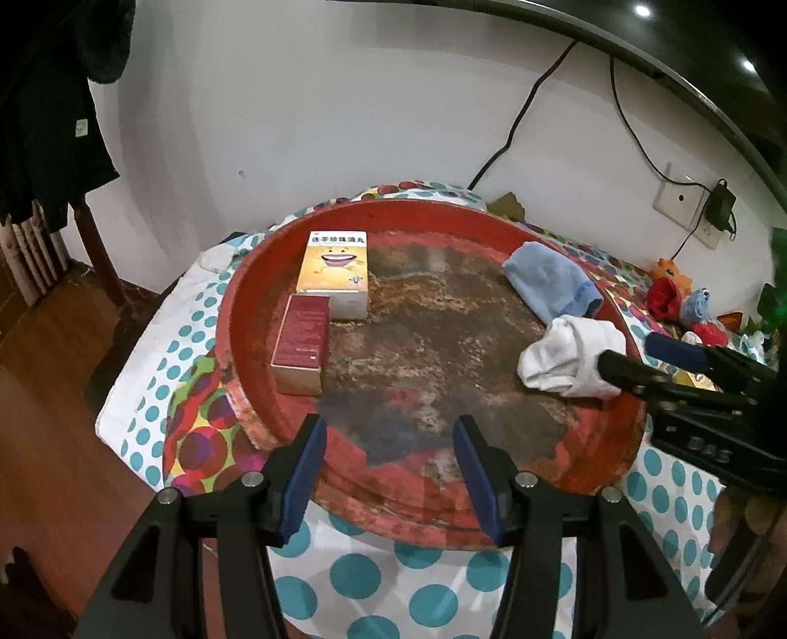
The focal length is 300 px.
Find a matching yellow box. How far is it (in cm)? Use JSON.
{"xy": [334, 271], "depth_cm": 21.6}
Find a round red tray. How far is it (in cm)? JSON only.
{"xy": [443, 335], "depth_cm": 22.4}
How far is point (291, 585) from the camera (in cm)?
10.4
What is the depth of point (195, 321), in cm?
40.5
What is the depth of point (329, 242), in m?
0.242
